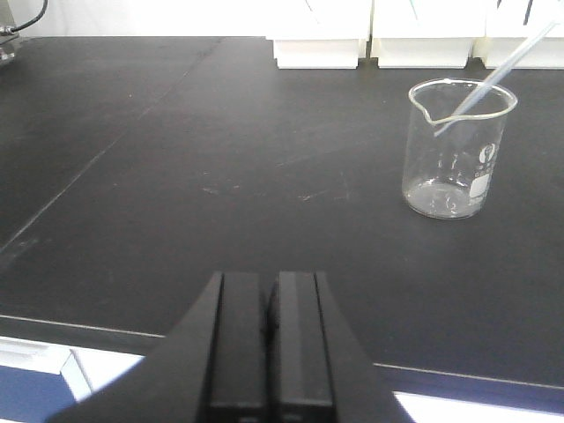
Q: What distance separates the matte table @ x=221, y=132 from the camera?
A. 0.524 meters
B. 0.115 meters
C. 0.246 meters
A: A
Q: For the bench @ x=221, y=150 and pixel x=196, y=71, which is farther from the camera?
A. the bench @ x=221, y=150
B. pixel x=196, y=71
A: B
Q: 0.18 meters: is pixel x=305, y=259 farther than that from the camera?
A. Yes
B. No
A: A
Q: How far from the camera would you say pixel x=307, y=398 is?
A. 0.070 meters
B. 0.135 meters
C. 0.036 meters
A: A
